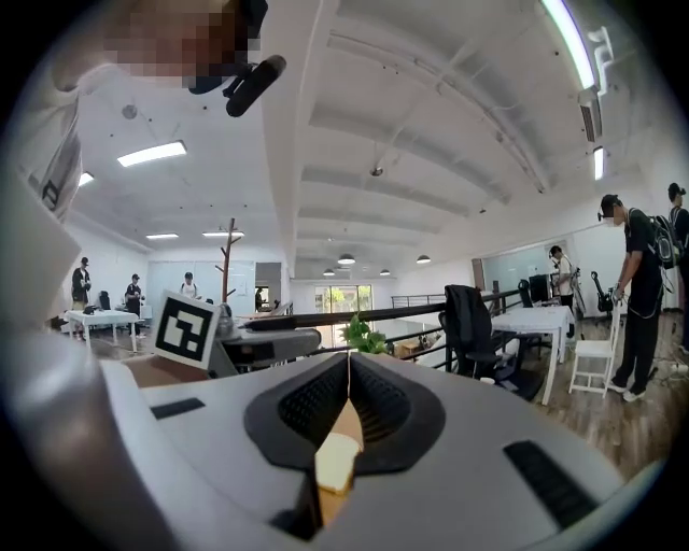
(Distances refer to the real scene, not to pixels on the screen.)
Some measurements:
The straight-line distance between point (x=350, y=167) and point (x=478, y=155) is 8.6 feet.
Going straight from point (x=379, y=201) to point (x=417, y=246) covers 11.9 feet.
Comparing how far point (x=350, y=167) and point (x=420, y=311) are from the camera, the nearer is point (x=420, y=311).
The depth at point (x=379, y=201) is 13.8 feet.
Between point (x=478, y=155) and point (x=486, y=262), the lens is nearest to point (x=478, y=155).
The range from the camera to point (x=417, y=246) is 22.8 feet.
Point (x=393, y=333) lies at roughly 20.1 feet from the camera.
